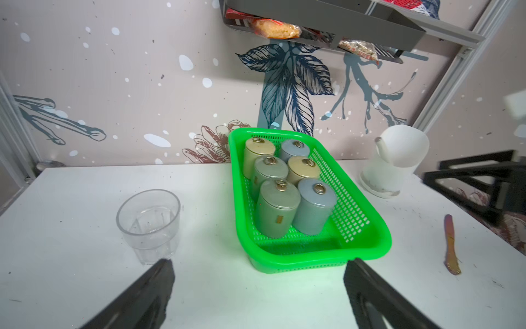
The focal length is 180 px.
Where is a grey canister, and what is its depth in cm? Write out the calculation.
Position in the image: (318, 195)
Endpoints: (311, 235), (319, 180)
Size in pixels = sqrt((319 - 311)^2 + (235 - 180)^2) = 56 px
True size ≈ 10.9 cm
Distance from the camera = focal length * true size / size in pixels = 180 * 10.9 / 56 = 35.0 cm
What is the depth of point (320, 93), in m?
0.582
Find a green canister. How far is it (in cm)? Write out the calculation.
Position in the image: (278, 200)
Endpoints: (269, 236), (284, 180)
Size in pixels = sqrt((284 - 269)^2 + (236 - 180)^2) = 58 px
True size ≈ 10.7 cm
Distance from the camera = focal length * true size / size in pixels = 180 * 10.7 / 58 = 33.2 cm
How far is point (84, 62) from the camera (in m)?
0.377
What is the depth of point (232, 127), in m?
0.551
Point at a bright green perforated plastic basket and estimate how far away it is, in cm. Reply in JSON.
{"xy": [355, 234], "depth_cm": 36.4}
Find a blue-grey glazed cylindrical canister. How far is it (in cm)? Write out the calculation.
Position in the image: (294, 147)
Endpoints: (279, 153), (307, 145)
Size in pixels = sqrt((307 - 279)^2 + (153 - 145)^2) = 29 px
True size ≈ 7.9 cm
Distance from the camera = focal length * true size / size in pixels = 180 * 7.9 / 29 = 49.0 cm
